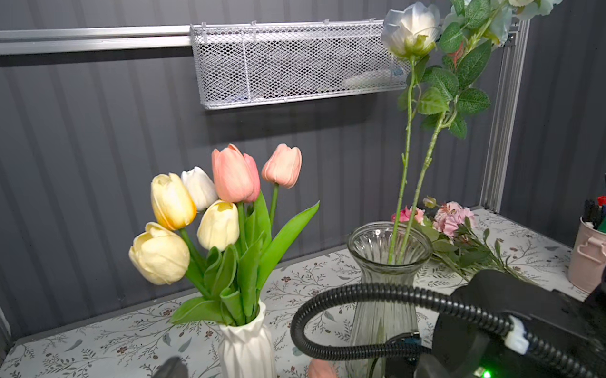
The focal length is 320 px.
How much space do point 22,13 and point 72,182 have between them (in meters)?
0.239

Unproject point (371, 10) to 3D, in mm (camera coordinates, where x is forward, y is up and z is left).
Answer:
(648, 337, -137)

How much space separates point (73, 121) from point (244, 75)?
0.287 metres

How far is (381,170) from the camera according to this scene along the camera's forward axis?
781mm

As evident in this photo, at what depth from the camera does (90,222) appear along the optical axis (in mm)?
564

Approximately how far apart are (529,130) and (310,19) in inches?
24.59

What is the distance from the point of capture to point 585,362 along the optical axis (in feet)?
0.531

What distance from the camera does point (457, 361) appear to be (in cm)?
17.8

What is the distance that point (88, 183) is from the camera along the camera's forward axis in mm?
544

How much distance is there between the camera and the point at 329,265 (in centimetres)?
71.8

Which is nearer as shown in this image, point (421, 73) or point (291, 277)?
point (421, 73)

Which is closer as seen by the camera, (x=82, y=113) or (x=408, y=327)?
(x=408, y=327)

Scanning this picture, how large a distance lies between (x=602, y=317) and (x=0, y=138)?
71.4 cm

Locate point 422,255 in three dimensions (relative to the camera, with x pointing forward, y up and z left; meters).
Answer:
(0.369, -0.072, -0.137)

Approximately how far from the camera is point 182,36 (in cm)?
51.9

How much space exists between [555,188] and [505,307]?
798 millimetres

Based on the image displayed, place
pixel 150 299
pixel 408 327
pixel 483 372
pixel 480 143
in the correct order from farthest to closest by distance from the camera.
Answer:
pixel 480 143, pixel 150 299, pixel 408 327, pixel 483 372

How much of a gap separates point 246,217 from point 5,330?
585 millimetres

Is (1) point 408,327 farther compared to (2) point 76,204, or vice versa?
(2) point 76,204

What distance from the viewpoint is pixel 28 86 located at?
0.476 meters

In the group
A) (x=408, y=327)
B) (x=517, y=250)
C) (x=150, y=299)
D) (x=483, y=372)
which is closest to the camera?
(x=483, y=372)

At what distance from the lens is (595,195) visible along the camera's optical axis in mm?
716

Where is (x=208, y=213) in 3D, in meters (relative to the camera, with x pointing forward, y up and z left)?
(0.268, -0.020, 0.079)
